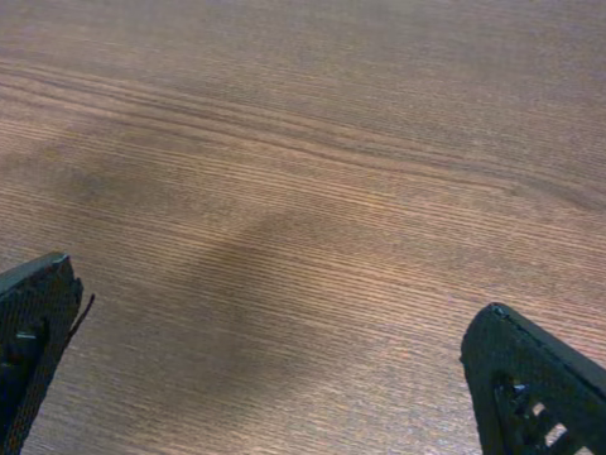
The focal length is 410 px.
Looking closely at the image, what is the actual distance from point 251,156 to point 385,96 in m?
0.099

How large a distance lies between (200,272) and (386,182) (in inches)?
4.66

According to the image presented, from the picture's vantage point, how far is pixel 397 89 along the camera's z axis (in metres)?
0.278

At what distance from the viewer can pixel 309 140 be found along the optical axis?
26.1 cm

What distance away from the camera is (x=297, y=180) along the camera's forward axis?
0.247 metres

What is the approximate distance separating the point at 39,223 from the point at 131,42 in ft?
0.561

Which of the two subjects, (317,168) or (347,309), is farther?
(317,168)

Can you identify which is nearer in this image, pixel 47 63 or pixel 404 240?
pixel 404 240

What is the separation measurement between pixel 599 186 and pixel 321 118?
16.4 cm

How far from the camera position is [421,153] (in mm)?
251

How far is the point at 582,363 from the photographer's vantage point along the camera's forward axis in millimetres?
73

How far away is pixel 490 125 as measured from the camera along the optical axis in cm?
25.8

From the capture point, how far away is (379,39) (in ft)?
0.999

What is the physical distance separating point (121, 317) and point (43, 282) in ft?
0.454

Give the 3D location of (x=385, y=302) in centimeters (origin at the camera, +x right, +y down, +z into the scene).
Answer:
(4.1, 3.8, 20.7)

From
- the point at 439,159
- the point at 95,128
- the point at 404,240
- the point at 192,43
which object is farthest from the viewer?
the point at 192,43

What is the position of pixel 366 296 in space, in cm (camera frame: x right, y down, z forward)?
(3.2, 3.5, 21.0)

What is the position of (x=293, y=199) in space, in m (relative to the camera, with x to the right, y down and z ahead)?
(-0.006, -0.017, 0.240)

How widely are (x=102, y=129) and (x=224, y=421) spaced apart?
0.211 metres

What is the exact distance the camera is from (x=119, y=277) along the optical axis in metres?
0.223

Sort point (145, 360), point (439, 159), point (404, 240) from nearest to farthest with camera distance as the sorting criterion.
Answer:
point (145, 360) → point (404, 240) → point (439, 159)

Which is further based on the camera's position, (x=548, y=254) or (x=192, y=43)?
(x=192, y=43)

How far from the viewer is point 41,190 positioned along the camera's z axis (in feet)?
0.842
